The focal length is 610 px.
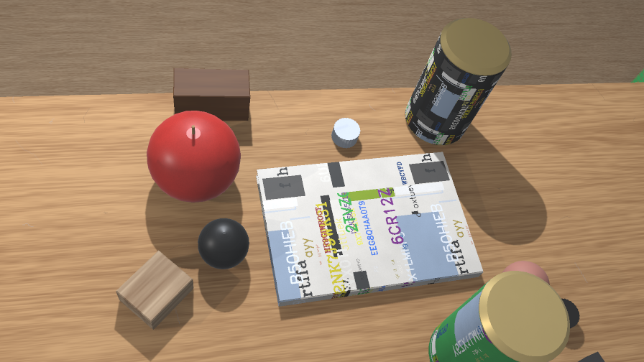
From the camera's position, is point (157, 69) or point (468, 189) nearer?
point (468, 189)

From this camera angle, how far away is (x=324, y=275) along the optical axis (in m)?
0.530

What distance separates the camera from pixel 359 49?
158.3 cm

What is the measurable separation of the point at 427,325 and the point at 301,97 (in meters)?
0.261

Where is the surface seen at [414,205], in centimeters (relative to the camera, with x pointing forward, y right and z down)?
(57.8, 8.7, 2.3)

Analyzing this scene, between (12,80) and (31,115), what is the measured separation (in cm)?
91.6

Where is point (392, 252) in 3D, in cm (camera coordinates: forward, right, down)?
(55.1, 6.4, 6.4)

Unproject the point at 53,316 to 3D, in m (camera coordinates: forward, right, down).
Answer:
(0.490, -0.214, 0.108)

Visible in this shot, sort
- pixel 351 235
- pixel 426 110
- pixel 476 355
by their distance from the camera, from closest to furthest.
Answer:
pixel 476 355
pixel 351 235
pixel 426 110

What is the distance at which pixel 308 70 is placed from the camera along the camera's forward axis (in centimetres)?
152.1

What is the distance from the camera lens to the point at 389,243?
0.554 m

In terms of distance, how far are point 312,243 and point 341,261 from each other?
30 mm

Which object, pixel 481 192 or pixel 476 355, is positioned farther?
pixel 481 192

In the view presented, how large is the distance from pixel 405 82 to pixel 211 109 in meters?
1.033

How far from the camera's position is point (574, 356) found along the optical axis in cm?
54.3

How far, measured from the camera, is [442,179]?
59.8 centimetres

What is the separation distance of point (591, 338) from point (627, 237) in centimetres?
12.2

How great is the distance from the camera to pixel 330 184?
57.5 cm

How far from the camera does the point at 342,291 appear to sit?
525 mm

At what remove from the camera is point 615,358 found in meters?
0.549

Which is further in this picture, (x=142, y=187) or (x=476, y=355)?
(x=142, y=187)

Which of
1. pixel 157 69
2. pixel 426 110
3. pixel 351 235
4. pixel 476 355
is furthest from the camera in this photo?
pixel 157 69

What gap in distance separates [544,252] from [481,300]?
0.642 ft
